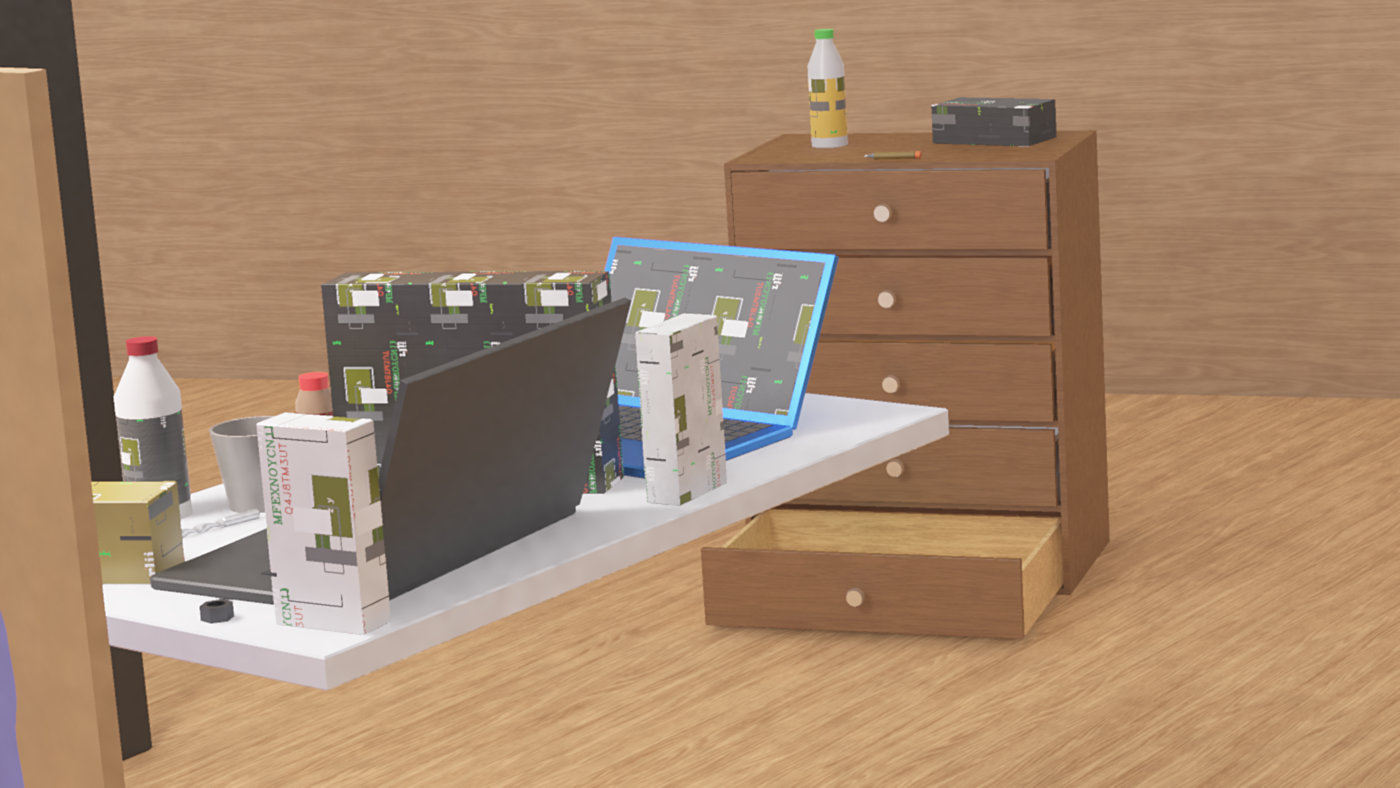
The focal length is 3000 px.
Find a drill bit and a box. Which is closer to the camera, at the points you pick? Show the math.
Drill bit: at (223, 522), depth ≈ 286.9 cm
Box: at (324, 522), depth ≈ 249.6 cm
Comparison: 249.6 < 286.9
Closer to the camera: box
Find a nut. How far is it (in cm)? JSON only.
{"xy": [216, 611], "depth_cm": 256.1}
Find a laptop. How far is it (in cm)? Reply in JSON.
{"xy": [464, 459], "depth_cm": 261.0}
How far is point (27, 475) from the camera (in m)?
2.237
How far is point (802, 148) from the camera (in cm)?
475.6
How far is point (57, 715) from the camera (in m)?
2.278
